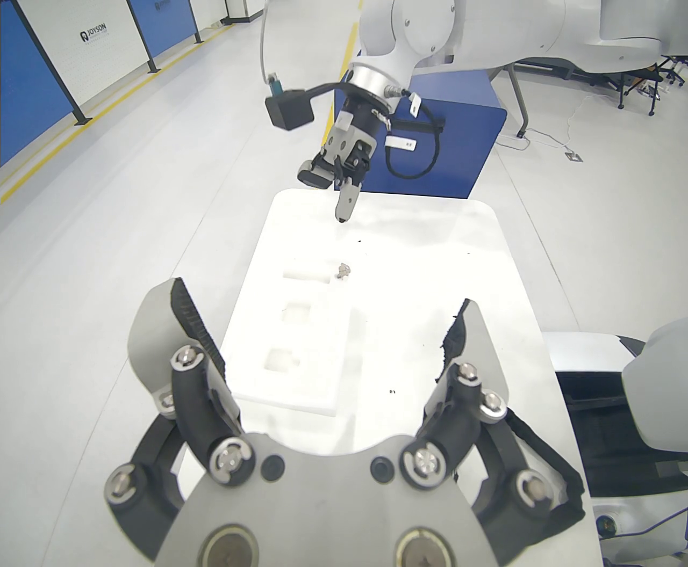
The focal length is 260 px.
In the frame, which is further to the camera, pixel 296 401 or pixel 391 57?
pixel 296 401

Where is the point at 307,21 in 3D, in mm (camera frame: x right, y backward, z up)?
(-401, -4345, 4829)

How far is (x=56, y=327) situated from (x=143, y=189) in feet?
3.47

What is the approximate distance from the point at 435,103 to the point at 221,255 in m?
1.22

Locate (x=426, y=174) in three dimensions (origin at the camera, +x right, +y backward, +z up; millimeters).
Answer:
(266, -695, 314)

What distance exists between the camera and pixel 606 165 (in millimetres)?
1896

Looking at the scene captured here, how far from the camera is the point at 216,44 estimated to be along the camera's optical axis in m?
3.73

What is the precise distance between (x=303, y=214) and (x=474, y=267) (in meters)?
0.43

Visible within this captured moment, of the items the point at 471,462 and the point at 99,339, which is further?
the point at 99,339

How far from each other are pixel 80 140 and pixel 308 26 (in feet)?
13.72

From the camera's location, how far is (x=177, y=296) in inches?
3.87

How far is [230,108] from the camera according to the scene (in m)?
2.43

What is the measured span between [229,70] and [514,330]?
4.10 m

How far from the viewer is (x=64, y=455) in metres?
0.88

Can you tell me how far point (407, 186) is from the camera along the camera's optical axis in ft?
2.44

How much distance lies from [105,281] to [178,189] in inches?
31.13

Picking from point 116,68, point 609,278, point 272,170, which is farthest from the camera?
point 116,68

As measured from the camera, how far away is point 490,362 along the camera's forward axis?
0.09m

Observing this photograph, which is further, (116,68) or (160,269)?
(116,68)

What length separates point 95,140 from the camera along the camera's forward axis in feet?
7.17

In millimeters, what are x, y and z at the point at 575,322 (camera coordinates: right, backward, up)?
(1189, -1178, -162)

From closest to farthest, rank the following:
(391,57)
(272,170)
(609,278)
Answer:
(391,57) < (609,278) < (272,170)

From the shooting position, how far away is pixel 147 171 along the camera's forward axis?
74.01 inches
